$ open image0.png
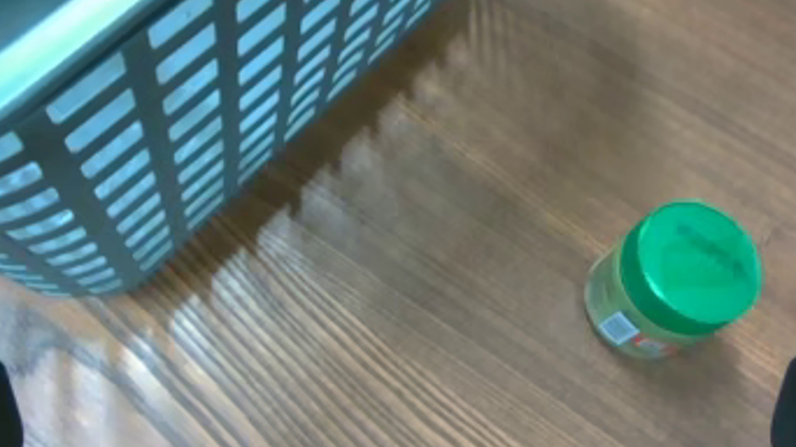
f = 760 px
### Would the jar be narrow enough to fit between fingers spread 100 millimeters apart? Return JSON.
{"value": true}

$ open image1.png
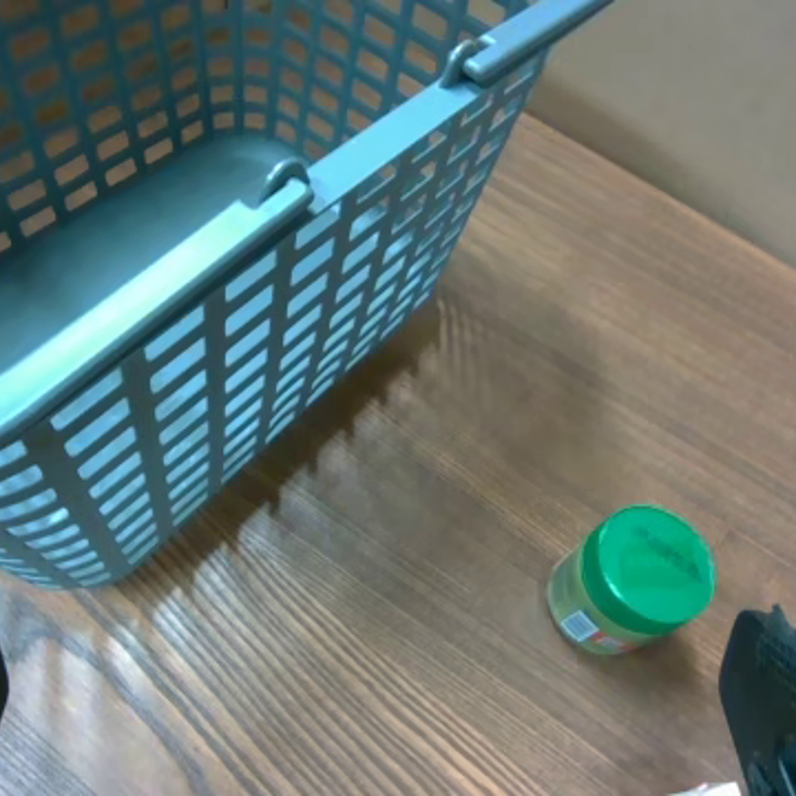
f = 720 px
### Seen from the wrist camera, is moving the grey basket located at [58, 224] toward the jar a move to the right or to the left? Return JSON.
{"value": "right"}

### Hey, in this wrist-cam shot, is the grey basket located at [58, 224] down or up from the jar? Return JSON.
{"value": "up"}

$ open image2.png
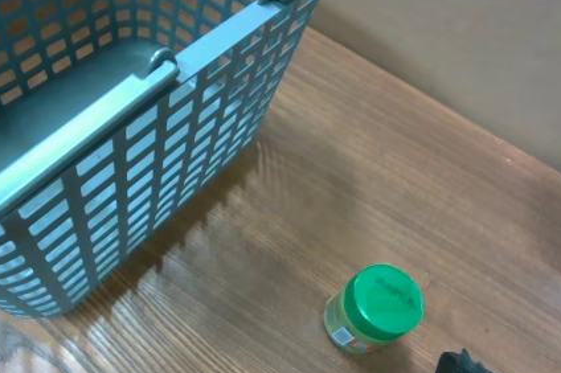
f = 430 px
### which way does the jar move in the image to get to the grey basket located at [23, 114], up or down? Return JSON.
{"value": "up"}

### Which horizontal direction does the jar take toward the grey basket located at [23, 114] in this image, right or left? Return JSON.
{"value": "left"}

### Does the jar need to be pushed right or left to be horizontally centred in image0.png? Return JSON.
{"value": "left"}

